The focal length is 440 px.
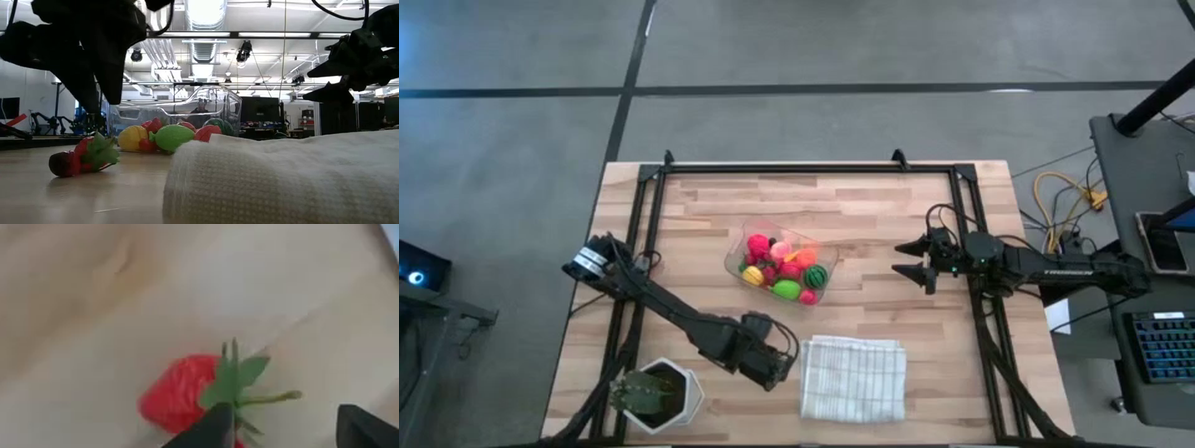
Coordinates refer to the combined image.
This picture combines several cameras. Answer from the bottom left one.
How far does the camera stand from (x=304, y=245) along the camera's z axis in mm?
163

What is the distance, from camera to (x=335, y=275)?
166 millimetres

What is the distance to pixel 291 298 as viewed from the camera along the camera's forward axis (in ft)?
0.542

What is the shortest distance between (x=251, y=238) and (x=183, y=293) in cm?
3.2

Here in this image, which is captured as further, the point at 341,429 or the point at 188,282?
the point at 188,282

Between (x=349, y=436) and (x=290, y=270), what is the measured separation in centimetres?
8.8

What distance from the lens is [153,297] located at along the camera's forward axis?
0.525 feet

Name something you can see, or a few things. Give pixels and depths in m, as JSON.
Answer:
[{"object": "strawberry", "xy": [192, 403], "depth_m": 0.159}]

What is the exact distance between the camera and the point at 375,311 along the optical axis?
17.0 centimetres

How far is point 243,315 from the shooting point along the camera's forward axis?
0.164 metres

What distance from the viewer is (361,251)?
16.6 centimetres

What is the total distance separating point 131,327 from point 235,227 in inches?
2.08

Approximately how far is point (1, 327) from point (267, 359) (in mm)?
95

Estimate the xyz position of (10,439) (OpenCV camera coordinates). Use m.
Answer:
(-0.067, 0.037, 0.161)

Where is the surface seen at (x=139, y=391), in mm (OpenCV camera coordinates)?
(-22, 20, 164)

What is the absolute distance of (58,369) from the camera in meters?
0.160
